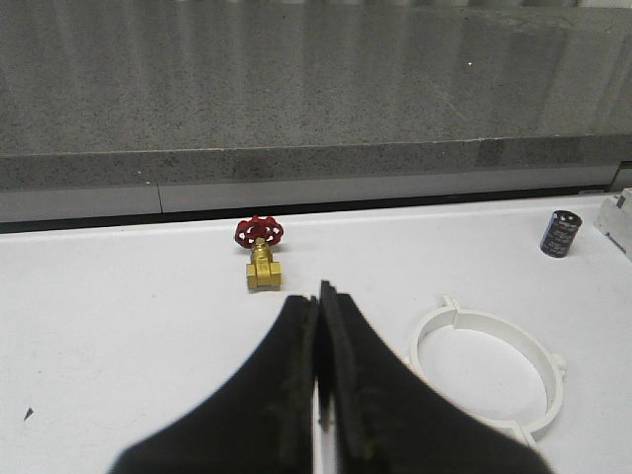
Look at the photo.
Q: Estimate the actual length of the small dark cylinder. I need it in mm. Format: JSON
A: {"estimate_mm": 51}
